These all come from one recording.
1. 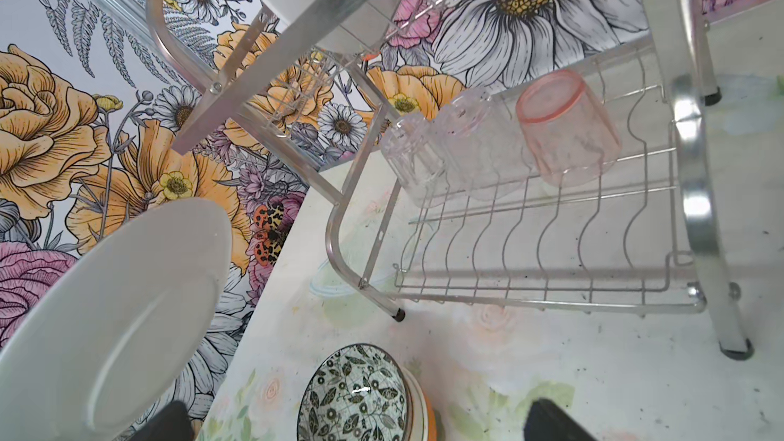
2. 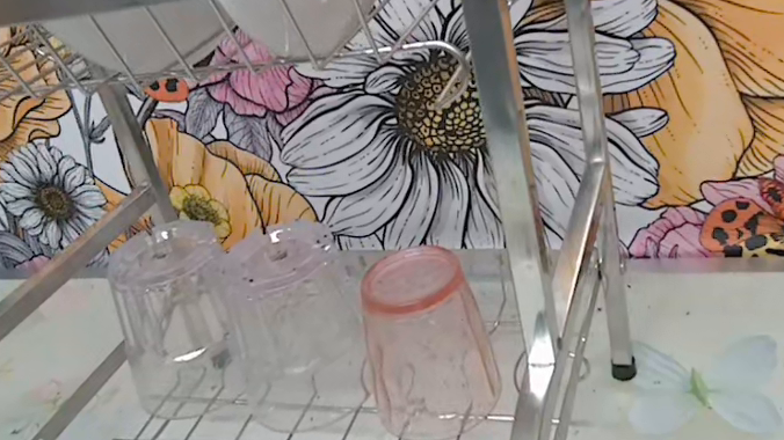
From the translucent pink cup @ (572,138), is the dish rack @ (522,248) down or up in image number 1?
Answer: Down.
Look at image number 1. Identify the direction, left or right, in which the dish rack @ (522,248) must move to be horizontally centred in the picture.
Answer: Left.
